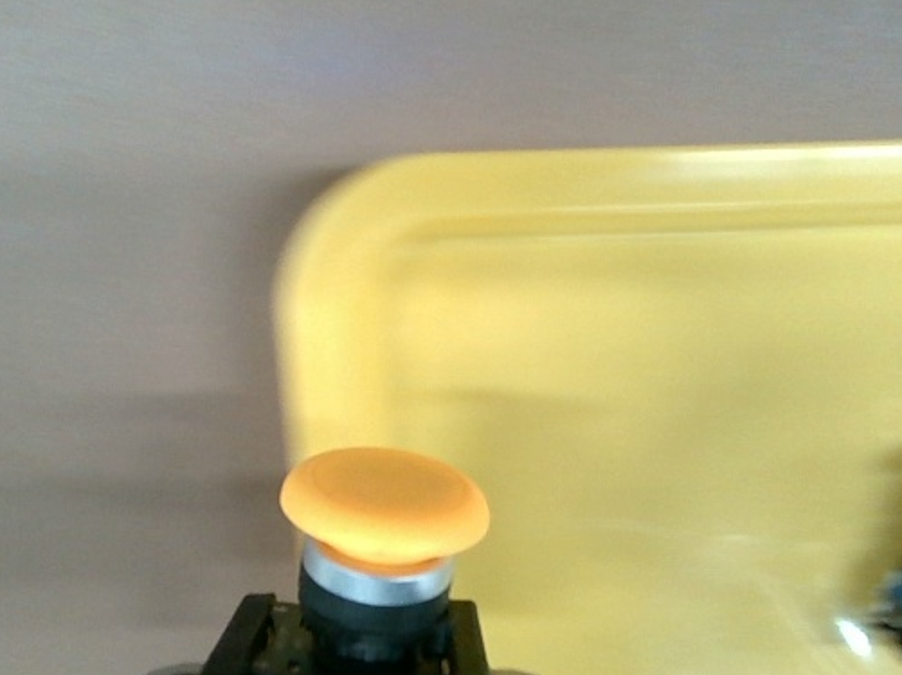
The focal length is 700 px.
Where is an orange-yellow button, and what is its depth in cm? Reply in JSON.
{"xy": [391, 508], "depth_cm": 13.1}
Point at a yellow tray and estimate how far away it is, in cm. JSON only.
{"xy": [695, 364], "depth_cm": 20.7}
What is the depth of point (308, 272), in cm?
16.7
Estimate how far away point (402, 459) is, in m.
0.147
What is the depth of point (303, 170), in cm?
18.1
